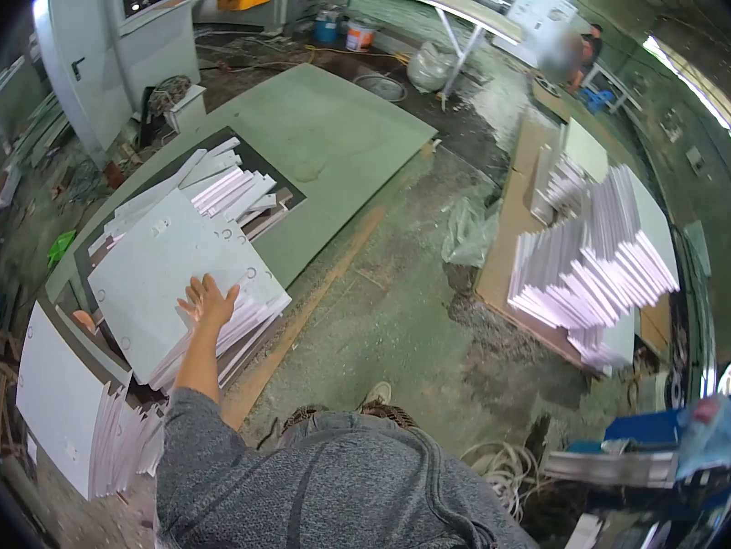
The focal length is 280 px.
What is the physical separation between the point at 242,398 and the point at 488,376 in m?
1.150

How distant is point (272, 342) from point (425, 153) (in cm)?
142.0

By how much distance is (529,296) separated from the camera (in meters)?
1.150

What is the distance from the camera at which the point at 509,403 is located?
116.3cm

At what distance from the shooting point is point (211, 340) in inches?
15.75

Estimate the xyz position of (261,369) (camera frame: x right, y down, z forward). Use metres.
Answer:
(-0.447, 0.405, 1.102)

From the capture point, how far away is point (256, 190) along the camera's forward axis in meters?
1.032

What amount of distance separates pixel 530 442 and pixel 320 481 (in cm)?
138.0

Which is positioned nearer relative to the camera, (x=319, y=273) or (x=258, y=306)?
(x=258, y=306)

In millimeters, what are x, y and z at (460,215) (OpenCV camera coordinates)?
(560, -349, 1585)

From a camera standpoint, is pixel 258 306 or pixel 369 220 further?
pixel 369 220

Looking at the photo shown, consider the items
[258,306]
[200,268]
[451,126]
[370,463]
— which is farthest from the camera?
[451,126]

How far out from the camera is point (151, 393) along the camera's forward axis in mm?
549

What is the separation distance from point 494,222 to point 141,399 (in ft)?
5.608

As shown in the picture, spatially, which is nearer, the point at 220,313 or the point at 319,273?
the point at 220,313

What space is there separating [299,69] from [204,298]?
5.228 ft

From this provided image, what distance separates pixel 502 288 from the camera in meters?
1.261

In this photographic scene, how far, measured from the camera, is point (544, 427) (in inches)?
40.33

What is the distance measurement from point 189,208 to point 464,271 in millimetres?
1324

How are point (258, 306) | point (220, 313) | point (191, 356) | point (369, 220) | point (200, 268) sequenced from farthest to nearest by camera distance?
point (369, 220)
point (258, 306)
point (200, 268)
point (220, 313)
point (191, 356)

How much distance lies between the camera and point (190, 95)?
3.978 feet

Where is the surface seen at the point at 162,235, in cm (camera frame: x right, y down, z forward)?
(-48.4, -8.9, 53.9)

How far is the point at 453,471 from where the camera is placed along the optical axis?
23.1cm
